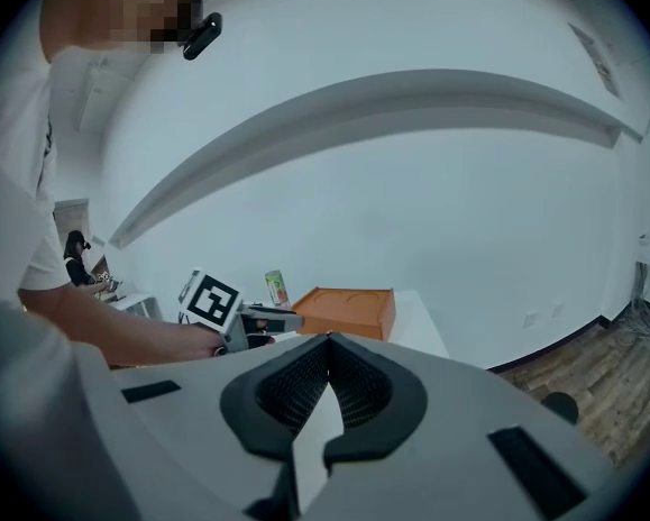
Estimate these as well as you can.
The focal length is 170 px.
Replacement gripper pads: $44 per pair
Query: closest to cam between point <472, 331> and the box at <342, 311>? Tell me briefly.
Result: The box at <342, 311>, by the look of it.
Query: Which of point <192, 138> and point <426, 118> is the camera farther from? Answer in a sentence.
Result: Point <192, 138> is more distant.
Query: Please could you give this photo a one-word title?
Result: Workspace
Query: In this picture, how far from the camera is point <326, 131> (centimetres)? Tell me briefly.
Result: Around 56.6 centimeters.
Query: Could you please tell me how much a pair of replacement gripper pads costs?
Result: $44 per pair
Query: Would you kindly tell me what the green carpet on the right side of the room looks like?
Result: It's brown wood-look flooring, not green carpet.
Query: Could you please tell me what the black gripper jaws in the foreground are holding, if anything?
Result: The gripper doesn't appear to be holding anything.
